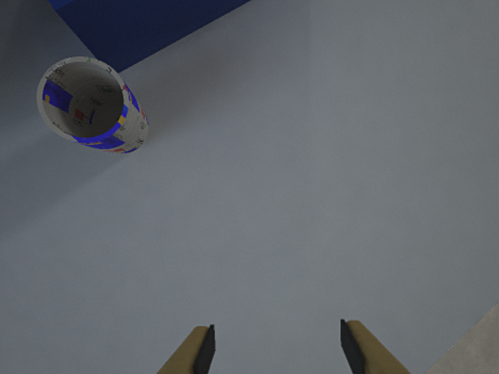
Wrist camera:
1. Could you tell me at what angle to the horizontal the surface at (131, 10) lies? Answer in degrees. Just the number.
90
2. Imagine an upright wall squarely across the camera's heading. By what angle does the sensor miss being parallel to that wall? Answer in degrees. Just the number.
84
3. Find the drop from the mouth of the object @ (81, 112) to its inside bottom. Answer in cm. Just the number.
6
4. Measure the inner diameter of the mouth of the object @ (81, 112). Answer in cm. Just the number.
4
